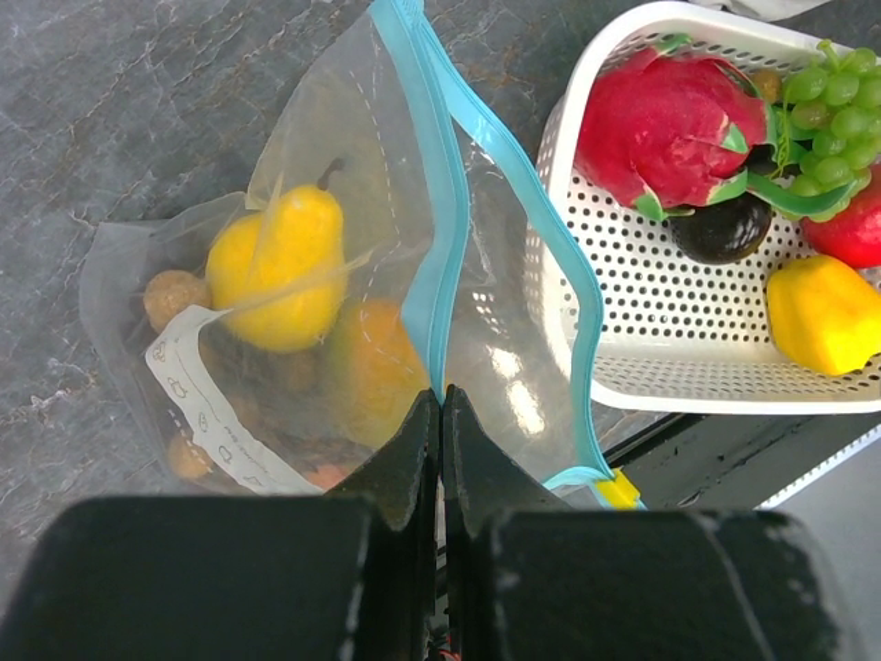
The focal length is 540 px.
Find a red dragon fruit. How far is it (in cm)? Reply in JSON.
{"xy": [671, 127], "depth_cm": 30.9}
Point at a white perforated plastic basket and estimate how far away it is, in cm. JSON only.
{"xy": [686, 344], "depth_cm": 44.5}
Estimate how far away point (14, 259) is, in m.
0.303
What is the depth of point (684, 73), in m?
0.311
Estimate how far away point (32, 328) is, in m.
0.311
